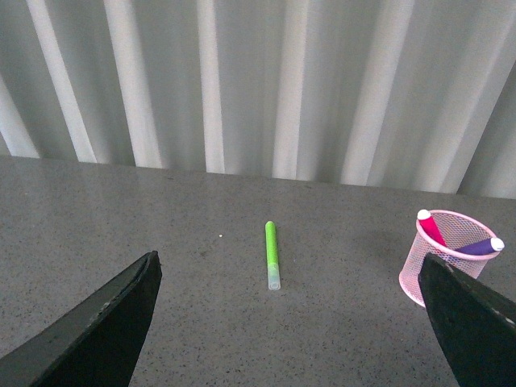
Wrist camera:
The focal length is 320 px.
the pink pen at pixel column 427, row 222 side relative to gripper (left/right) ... right
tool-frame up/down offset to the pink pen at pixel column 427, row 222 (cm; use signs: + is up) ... -15.4
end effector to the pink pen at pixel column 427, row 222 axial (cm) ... 25.0
